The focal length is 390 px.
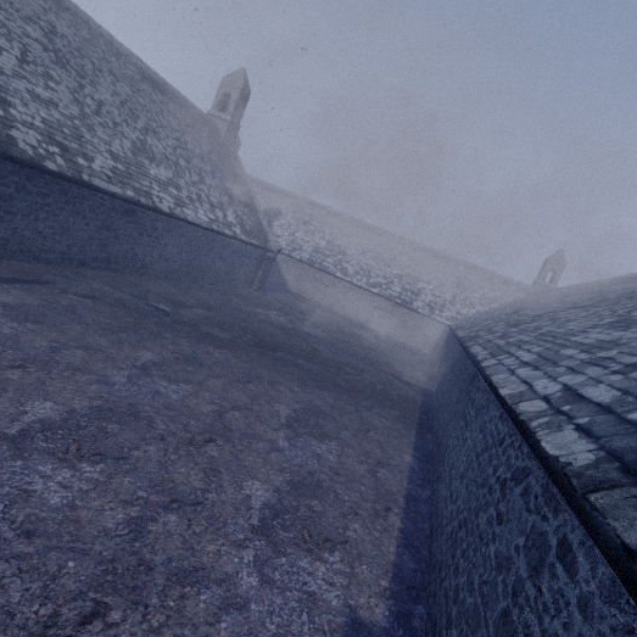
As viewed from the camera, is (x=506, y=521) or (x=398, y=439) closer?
(x=506, y=521)

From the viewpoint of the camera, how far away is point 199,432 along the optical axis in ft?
22.6

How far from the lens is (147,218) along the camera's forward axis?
1573cm

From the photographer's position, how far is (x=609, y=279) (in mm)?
20835

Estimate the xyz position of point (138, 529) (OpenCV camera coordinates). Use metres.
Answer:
(-2.00, 2.36, 4.52)

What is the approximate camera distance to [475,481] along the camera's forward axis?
5.32 m

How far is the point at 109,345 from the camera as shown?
8890mm

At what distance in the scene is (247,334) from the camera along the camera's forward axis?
14.6 metres

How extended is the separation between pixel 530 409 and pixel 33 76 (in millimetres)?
16188

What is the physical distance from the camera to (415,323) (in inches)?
1274

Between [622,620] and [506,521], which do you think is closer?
[622,620]

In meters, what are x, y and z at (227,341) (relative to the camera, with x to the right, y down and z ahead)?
(-2.88, 0.73, 12.67)

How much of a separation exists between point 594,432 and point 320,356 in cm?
1301

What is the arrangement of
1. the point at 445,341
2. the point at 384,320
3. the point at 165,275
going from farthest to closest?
the point at 384,320 → the point at 445,341 → the point at 165,275

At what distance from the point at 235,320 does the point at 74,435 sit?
10318 mm

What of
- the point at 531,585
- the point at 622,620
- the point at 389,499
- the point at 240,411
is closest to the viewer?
the point at 622,620

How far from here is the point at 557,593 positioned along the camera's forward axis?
247 centimetres

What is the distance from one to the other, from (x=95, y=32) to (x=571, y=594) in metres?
23.0

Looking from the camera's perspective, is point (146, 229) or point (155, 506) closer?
point (155, 506)

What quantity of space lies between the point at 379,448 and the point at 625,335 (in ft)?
18.2

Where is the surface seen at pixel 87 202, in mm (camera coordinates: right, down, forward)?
(-7537, -3803, 13148)

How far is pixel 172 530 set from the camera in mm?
4678

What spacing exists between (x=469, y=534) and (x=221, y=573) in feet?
9.50
